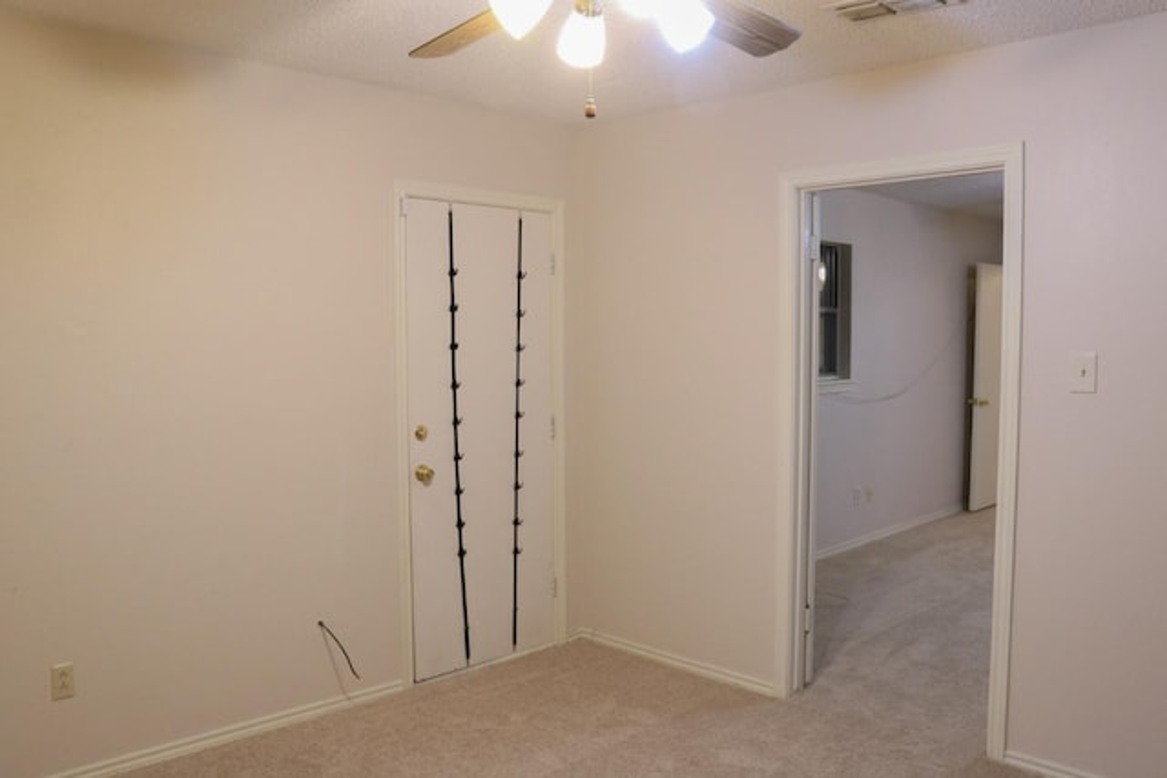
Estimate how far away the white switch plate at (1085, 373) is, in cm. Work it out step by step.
Endpoints: (1085, 352), (1083, 394)
Physical size ≈ 12.8 cm
Apparent size = √((1085 - 1083)² + (394 - 352)²) = 42 px
Focal length ≈ 900 px
Distance from the camera = focal length · physical size / apparent size = 900 · 12.8 / 42 = 274.3 cm
